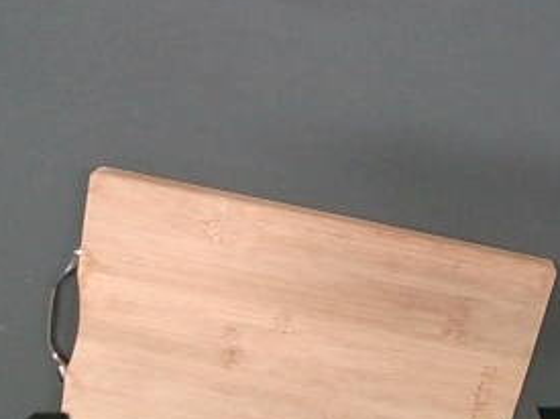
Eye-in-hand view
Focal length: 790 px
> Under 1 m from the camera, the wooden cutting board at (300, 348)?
yep
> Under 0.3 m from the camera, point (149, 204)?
nope
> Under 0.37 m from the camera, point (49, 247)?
nope
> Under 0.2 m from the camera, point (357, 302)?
nope
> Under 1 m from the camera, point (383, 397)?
yep
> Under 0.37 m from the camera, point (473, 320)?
nope
